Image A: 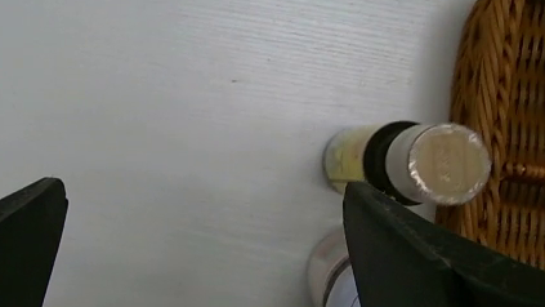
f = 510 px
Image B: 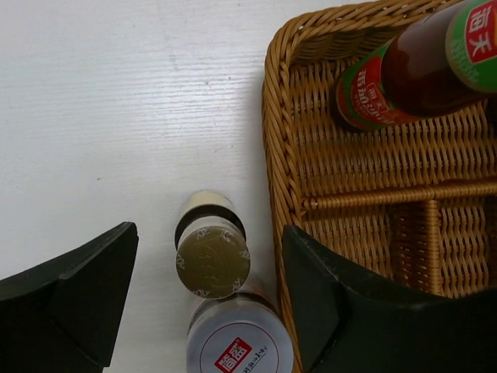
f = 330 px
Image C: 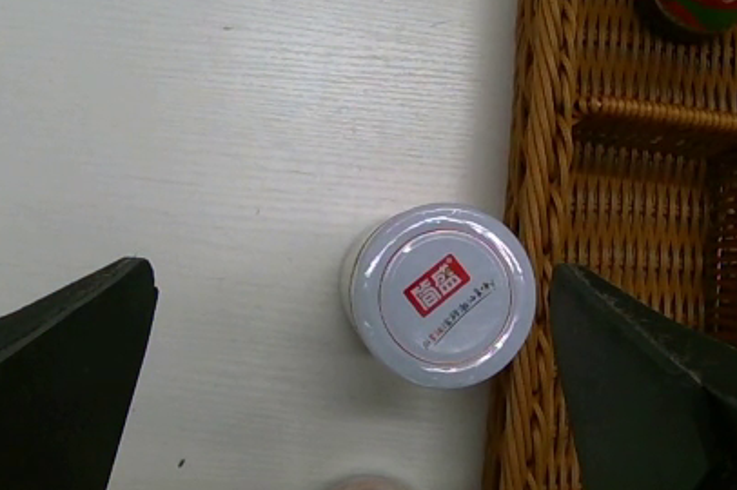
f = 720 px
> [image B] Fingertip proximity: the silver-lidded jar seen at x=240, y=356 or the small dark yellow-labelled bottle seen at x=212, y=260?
closer: the small dark yellow-labelled bottle
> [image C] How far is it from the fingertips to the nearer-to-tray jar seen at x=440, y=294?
About 8.9 cm straight-line.
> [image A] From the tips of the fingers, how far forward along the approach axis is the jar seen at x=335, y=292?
0.9 cm.
